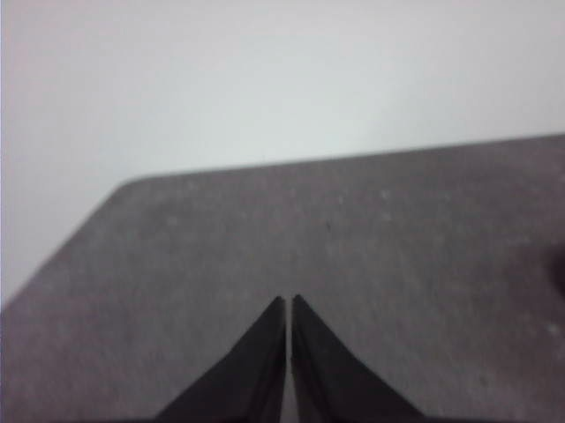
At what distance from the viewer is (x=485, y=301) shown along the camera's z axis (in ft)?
1.145

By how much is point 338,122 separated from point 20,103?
52.9 centimetres

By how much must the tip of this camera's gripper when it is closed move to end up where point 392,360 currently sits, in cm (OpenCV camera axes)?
(7.6, 8.1, 17.6)

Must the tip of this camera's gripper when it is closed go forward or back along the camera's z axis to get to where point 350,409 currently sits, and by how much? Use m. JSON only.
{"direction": "back", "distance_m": 0.055}

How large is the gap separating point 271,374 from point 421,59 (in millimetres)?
682

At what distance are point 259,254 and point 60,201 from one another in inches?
18.85

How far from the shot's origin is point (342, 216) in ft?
1.708

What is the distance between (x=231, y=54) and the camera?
2.128 feet

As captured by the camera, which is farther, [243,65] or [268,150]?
[268,150]

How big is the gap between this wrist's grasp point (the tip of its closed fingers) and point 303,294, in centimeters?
26.2

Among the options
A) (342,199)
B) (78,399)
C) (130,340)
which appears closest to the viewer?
(78,399)

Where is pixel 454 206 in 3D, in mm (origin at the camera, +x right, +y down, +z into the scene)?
(213, -7, 519)

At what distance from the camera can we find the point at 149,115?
0.682 metres

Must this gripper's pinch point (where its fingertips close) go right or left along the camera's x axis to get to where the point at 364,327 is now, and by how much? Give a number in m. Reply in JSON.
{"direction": "right", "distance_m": 0.061}

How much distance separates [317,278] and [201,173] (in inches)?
15.81

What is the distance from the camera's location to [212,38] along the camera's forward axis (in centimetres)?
63.7

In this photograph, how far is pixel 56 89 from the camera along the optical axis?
0.654 m

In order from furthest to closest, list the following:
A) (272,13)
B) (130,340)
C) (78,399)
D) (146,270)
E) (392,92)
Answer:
(392,92) > (272,13) > (146,270) > (130,340) > (78,399)

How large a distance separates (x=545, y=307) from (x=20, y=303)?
490 mm

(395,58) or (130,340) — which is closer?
(130,340)

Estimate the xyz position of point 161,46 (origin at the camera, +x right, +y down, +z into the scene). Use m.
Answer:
(-0.202, -0.263, 0.637)

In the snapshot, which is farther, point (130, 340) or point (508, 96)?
point (508, 96)

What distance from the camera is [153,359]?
32.1 cm

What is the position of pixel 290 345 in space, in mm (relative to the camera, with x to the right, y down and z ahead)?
(1, 107, 320)

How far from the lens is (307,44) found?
648mm

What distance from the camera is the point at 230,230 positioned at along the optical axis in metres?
0.511

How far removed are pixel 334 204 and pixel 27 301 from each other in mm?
372
